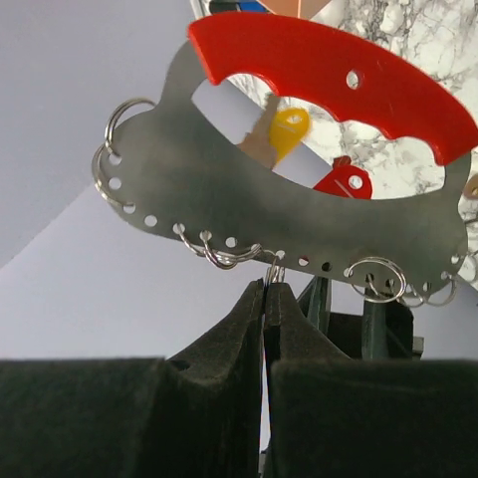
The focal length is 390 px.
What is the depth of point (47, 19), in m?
0.52
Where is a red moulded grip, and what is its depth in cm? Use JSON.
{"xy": [306, 59], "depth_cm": 13.9}
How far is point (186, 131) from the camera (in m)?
0.13
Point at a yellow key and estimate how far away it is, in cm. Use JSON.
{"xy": [286, 129], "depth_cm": 16.6}
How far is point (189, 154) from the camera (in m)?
0.14
